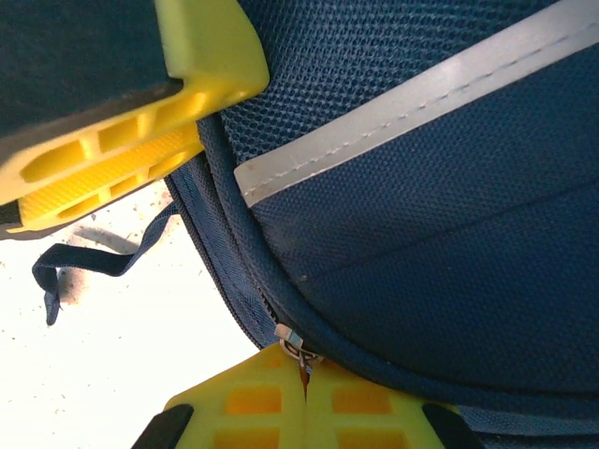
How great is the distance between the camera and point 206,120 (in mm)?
79

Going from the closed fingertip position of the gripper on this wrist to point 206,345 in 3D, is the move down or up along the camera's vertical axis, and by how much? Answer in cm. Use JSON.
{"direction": "down", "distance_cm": 3.5}

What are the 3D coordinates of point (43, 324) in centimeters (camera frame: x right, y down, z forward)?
(-15.8, 5.9, 22.3)

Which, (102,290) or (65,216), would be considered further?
(102,290)

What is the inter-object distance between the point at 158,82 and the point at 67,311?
0.22 m

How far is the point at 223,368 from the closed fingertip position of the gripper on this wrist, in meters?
0.14

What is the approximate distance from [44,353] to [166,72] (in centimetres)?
24.2

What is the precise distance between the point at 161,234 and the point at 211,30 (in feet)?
0.55

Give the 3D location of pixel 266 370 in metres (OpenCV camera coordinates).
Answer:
(-0.007, 0.030, 0.076)

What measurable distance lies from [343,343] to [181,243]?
0.16 meters

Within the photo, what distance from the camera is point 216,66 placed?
0.06 meters

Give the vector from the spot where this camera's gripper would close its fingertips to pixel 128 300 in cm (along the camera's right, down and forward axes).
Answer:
(-10.4, 0.9, 12.4)

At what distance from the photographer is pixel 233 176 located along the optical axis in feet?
0.27

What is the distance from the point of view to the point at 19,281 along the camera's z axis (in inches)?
8.75

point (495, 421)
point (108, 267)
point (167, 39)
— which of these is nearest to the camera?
point (167, 39)

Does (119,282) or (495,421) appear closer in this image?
(495,421)

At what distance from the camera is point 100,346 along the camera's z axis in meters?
0.22

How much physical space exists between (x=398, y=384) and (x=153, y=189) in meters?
0.18

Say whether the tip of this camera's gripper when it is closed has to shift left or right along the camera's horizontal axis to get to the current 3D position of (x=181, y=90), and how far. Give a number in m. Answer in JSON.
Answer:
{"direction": "left", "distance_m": 0.020}

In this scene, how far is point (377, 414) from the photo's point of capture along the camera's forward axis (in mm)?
60

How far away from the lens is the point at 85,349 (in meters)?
0.22

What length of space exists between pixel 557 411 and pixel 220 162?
0.271 feet

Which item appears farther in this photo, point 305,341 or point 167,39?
point 305,341

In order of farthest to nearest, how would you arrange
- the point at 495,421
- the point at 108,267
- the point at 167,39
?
1. the point at 108,267
2. the point at 495,421
3. the point at 167,39

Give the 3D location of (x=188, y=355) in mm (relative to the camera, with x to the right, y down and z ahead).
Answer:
(-67, 76, 216)

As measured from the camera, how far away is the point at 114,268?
20.1cm

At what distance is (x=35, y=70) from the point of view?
0.04 meters
